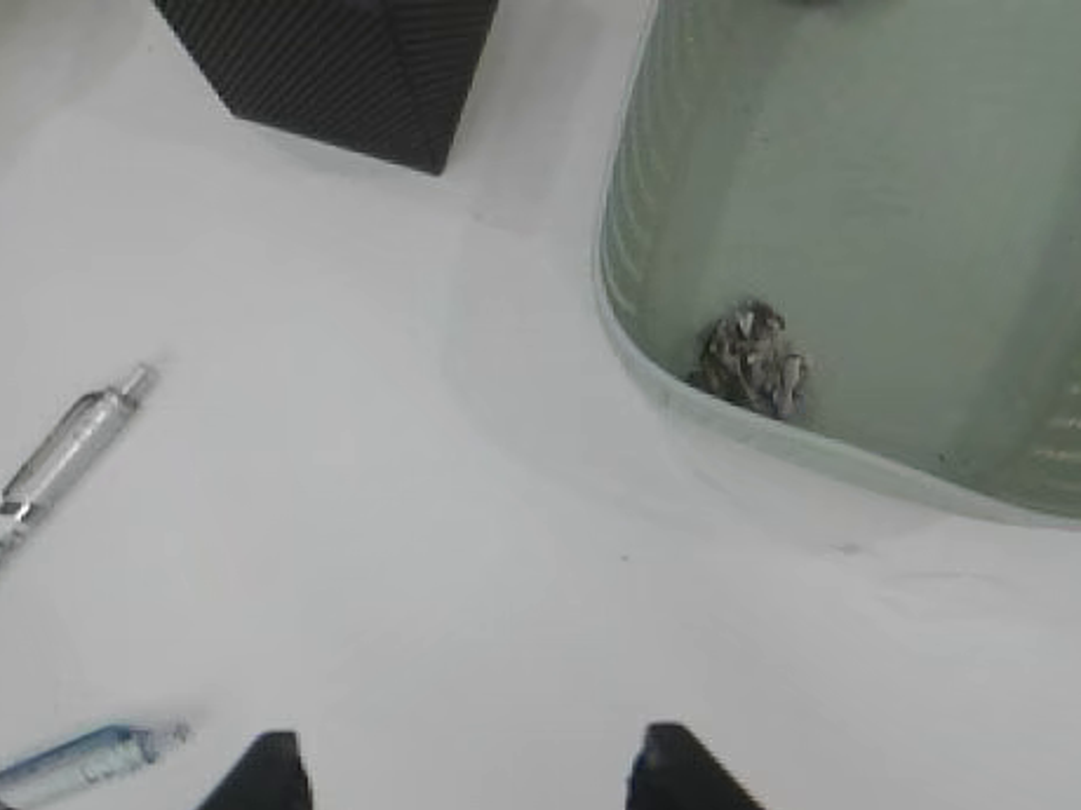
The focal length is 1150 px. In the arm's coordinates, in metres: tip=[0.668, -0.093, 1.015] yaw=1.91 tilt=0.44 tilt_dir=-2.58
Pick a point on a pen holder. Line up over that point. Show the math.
Pen holder: at (370, 76)
Going straight down, the gripper lands at: (524, 606)
Error right in the picture ≈ -0.038 m
Error up in the picture ≈ 0.141 m
Picture right, in the arm's axes = (cos(yaw), sin(yaw)) = (cos(1.91), sin(1.91)) = (-0.333, 0.943)
Picture up, in the arm's axes = (-sin(yaw), cos(yaw)) = (-0.943, -0.333)
Move = error right × picture right + error up × picture up = -0.038 × (-0.333, 0.943) + 0.141 × (-0.943, -0.333) = (-0.120, -0.083) m
Target = tip + move = (0.668, -0.093) + (-0.120, -0.083) = (0.548, -0.176) m
Length of the move = √((-0.120)² + (-0.083)²) = 0.146 m
Lined up already (within 0.02 m)? 0.146 ≥ 0.02, so no
